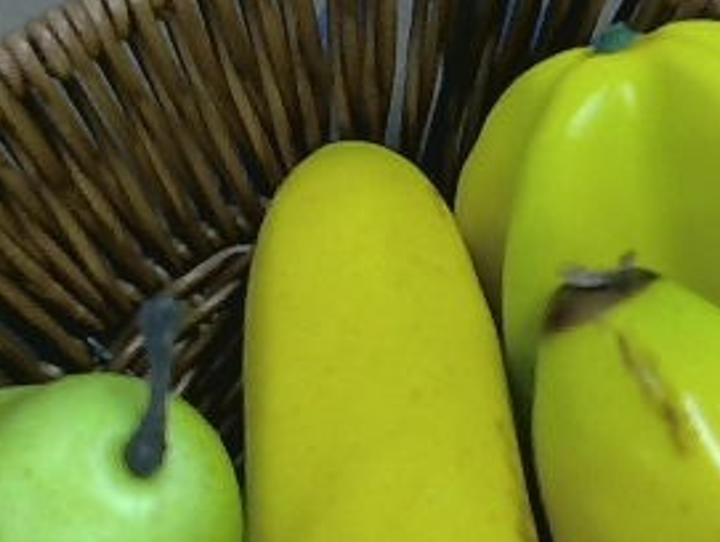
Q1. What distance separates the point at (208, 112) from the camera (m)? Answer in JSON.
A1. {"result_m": 0.210}

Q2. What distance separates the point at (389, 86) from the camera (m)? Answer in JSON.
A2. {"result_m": 0.216}

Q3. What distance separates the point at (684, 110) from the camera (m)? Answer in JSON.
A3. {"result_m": 0.169}

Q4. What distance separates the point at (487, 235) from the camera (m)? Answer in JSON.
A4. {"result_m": 0.177}

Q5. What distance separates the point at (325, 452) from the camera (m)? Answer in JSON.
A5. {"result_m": 0.143}

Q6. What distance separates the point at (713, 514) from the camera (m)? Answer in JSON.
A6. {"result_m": 0.136}

